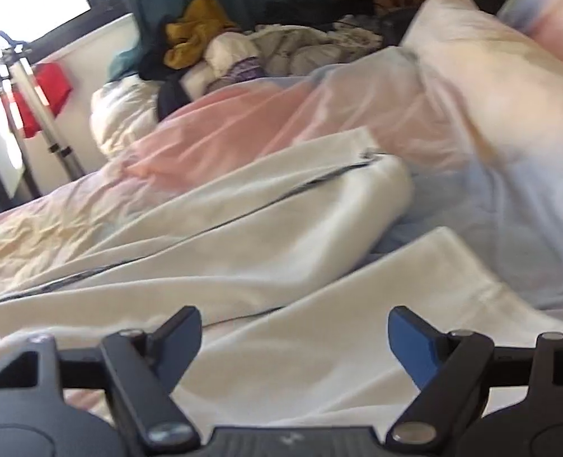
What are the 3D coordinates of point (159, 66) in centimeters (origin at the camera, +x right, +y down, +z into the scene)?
(-41.4, -54.1, 128.1)

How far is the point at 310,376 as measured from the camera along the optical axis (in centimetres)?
32.1

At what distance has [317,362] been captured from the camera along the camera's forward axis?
329mm

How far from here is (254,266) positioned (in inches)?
16.58

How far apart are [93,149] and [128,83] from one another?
0.43 meters

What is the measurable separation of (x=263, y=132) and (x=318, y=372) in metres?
0.39

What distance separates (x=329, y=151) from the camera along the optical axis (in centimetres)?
50.5

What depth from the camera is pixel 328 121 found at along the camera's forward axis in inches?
22.58

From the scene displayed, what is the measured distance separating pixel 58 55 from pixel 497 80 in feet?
5.63

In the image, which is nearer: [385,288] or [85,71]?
[385,288]

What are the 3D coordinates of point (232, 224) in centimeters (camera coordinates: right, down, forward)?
(-5.3, -0.5, 45.2)

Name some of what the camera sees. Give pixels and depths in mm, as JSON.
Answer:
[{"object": "tripod", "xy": [24, 91], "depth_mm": 1273}]

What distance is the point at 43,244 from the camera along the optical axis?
0.62m

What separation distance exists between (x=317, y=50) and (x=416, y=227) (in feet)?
3.04

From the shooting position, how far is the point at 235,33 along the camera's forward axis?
1188 millimetres

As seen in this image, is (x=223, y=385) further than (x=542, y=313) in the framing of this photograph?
Yes

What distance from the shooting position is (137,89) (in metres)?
1.29

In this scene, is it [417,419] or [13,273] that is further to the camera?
[13,273]
